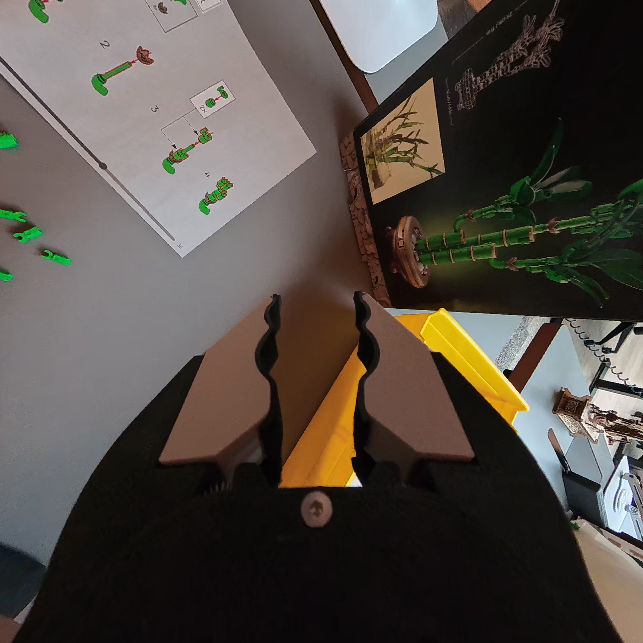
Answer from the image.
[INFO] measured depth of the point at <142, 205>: 218 mm.
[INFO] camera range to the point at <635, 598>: 307 mm.
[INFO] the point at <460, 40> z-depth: 171 mm.
